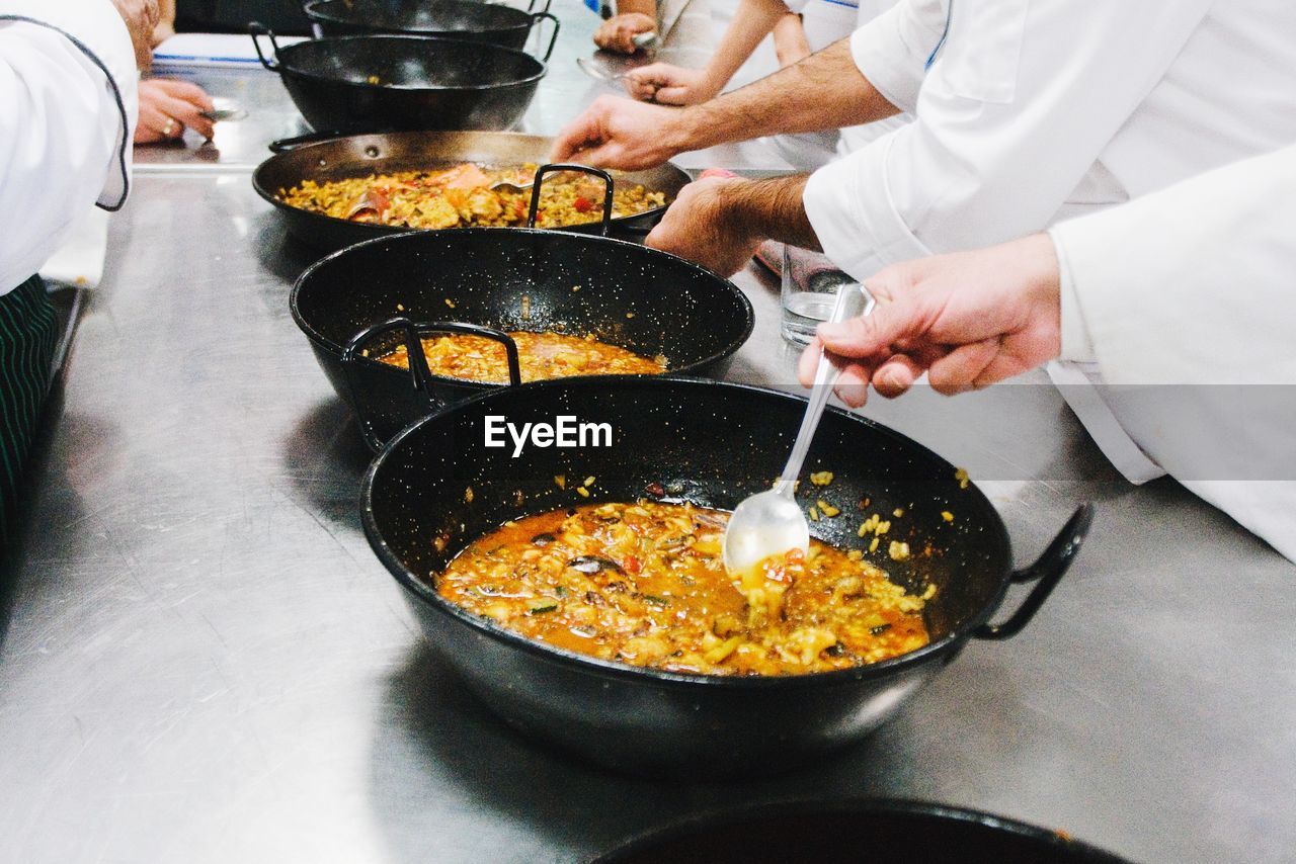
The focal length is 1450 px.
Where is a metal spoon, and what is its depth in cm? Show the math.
Pixel: (779, 503)
Opposite edges: (743, 578), (862, 285)
Span in the image = √((862 − 743)² + (578 − 285)²) = 316 px
Actual span ≈ 19.1 cm
Distance from the camera = focal length × actual span / span in the image = 1450 × 19.1 / 316 = 87.6 cm
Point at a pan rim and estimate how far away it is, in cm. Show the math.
Pixel: (646, 671)
Opposite edges: (366, 521), (998, 604)
Span in the image = √((998 − 366)² + (604 − 521)²) = 637 px
Actual span ≈ 29.7 cm
Distance from the camera = focal length × actual span / span in the image = 1450 × 29.7 / 637 = 67.6 cm
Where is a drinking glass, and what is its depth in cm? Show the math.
Pixel: (808, 291)
Opposite edges: (799, 343), (815, 253)
Span in the image = √((815 − 799)² + (343 − 253)²) = 91 px
Actual span ≈ 8.2 cm
Distance from the camera = focal length × actual span / span in the image = 1450 × 8.2 / 91 = 130.7 cm
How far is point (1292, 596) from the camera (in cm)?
96.1
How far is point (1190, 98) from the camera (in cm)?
104.3
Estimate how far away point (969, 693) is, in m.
0.846
